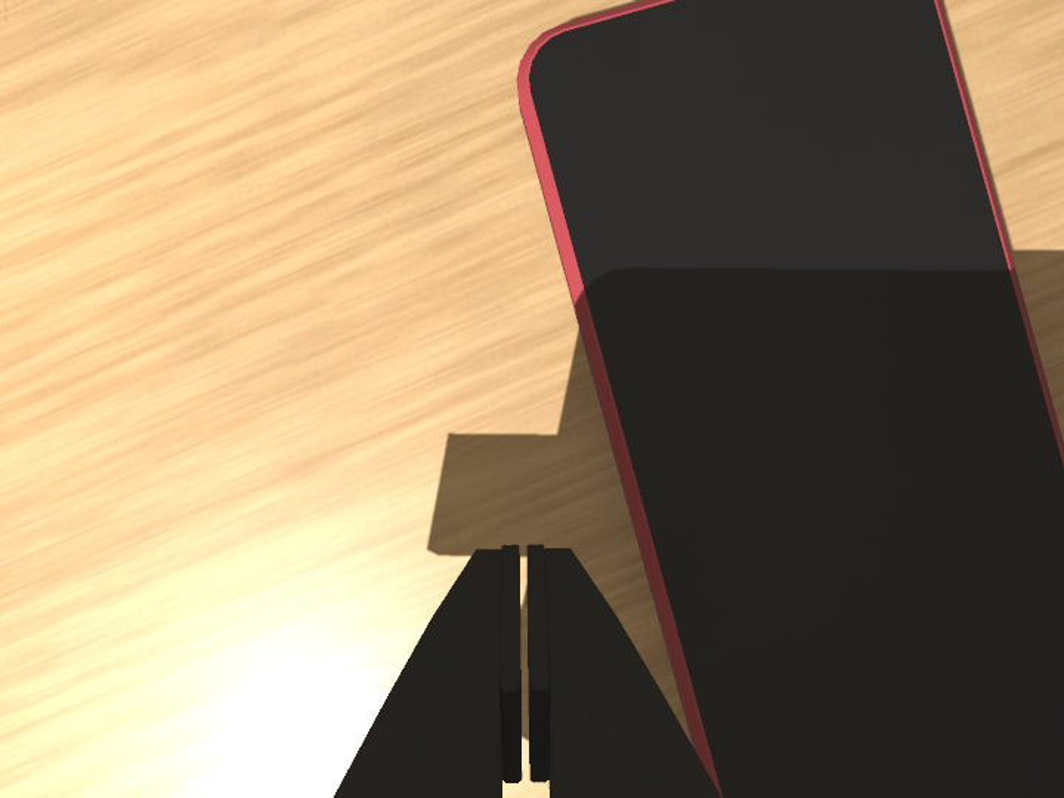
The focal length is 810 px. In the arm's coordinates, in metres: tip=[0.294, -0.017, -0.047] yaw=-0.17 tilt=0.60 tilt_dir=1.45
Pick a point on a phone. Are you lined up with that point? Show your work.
Phone: pixel (814, 389)
Where the gripper would land if lowered vertically: (531, 539)
Offset right in the image ≈ 0.044 m
Offset up in the image ≈ 0.025 m
Image right, in the arm's axes = (cos(yaw), sin(yaw)) = (cos(-0.17), sin(-0.17)) = (0.986, -0.169)
Image up, in the arm's axes = (-sin(yaw), cos(yaw)) = (0.169, 0.986)
Move = offset right · image right + offset up · image up = 0.044 · (0.986, -0.169) + 0.025 · (0.169, 0.986) = (0.048, 0.017) m
New position = tip + move = (0.294, -0.017) + (0.048, 0.017) = (0.342, 0.000) m
Length of the move = √(0.048² + 0.017²) = 0.051 m
Lined up (within 0.02 m)? 0.051 ≥ 0.02, so no
